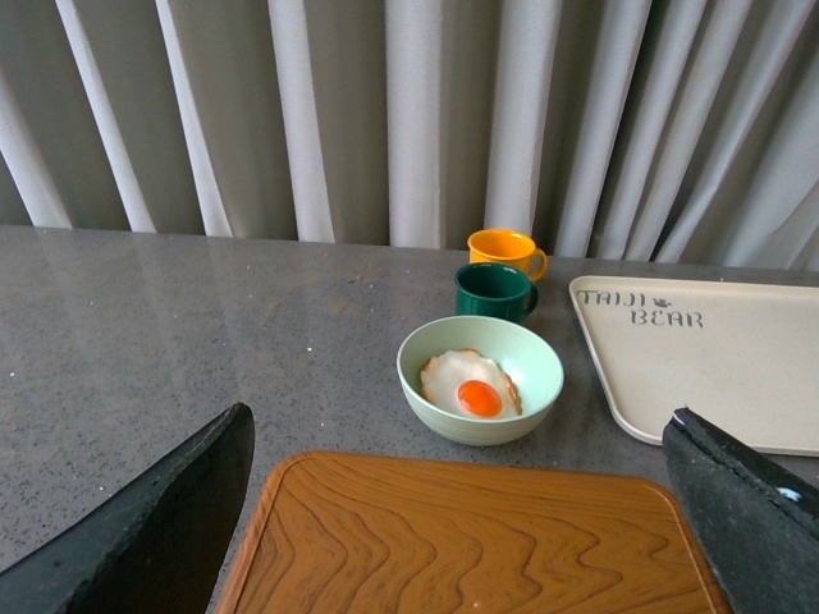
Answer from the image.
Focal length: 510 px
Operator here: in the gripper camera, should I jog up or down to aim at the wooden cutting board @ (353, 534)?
Down
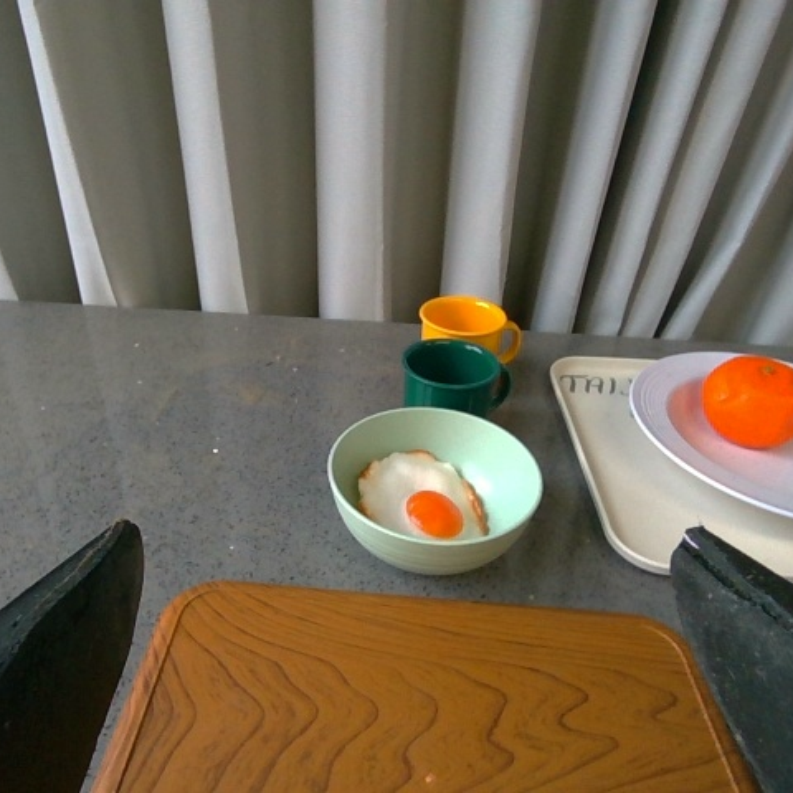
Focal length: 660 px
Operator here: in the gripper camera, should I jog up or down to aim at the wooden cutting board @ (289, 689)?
Down
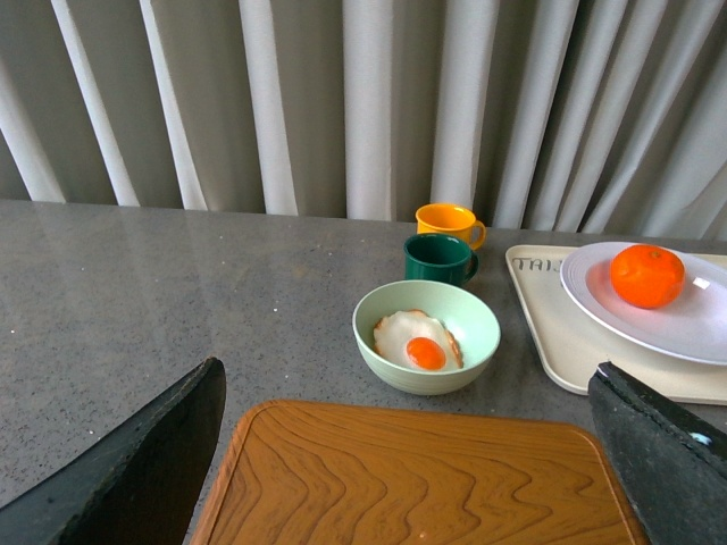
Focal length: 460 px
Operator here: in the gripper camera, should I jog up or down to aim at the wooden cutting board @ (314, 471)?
Down
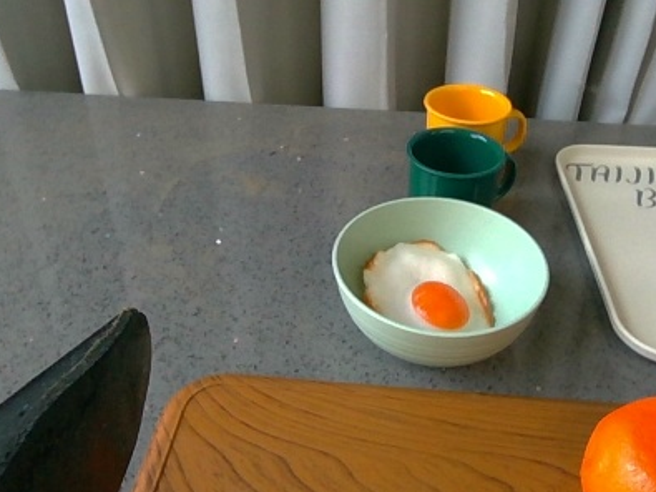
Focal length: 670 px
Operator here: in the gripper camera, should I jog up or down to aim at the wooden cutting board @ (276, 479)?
Down
